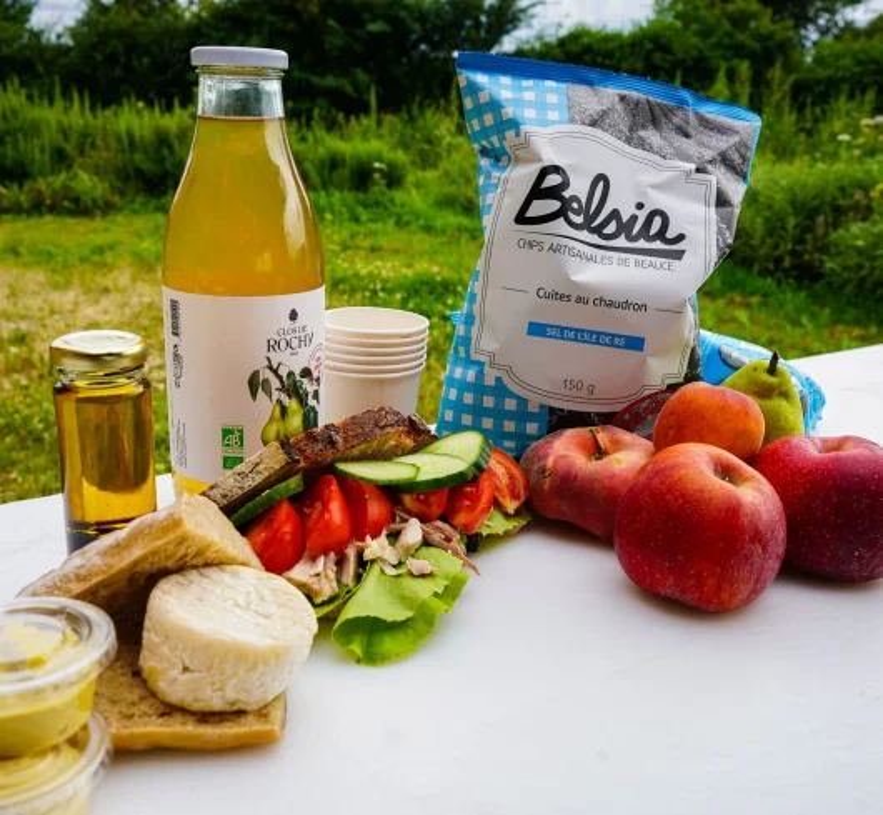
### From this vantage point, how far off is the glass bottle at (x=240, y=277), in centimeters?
About 86.4 cm.

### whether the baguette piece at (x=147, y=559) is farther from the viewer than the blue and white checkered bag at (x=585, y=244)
no

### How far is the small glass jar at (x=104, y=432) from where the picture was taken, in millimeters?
The small glass jar at (x=104, y=432) sits about 789 mm away.

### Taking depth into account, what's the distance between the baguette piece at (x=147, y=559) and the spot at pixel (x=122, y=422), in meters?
Looks like 0.123 m.

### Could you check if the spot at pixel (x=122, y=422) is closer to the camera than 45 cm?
no

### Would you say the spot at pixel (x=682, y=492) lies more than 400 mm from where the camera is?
yes

